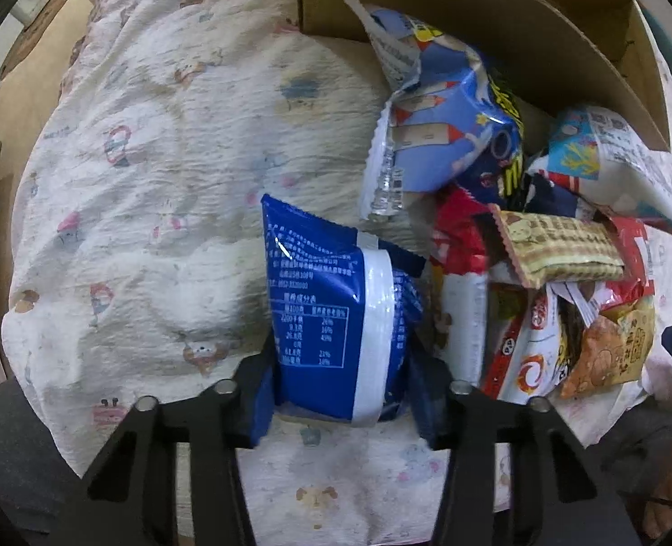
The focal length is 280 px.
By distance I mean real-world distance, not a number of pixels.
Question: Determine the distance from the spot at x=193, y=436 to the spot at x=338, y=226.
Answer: ~7.8 cm

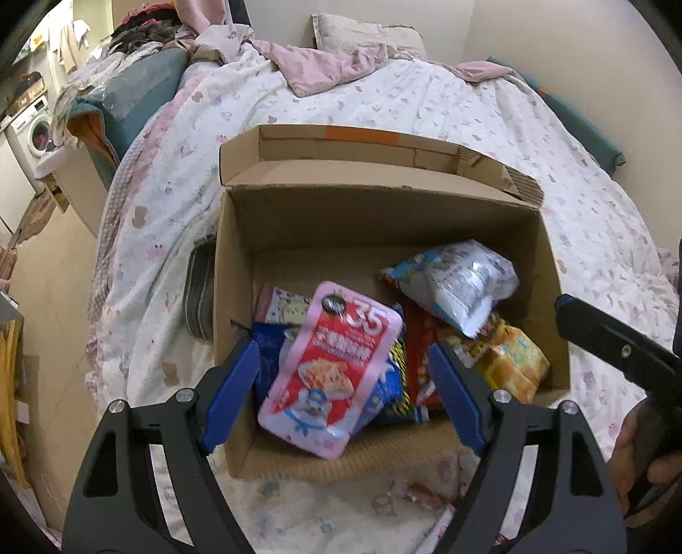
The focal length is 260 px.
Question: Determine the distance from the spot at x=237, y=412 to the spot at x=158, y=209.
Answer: ~29.4 cm

